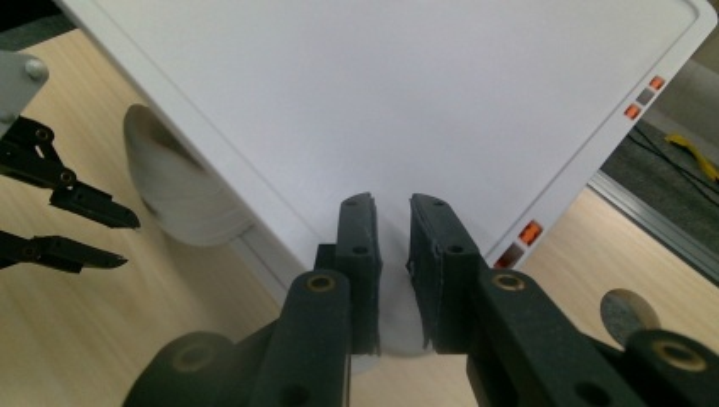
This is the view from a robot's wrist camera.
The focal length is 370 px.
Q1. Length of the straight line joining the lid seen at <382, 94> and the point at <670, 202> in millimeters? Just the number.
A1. 1175

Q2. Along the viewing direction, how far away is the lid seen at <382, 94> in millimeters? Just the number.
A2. 149

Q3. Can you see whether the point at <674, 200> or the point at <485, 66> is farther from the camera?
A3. point at <674, 200>

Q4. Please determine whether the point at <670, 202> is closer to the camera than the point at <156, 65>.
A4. no

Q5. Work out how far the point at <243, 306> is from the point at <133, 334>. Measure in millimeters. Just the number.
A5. 74

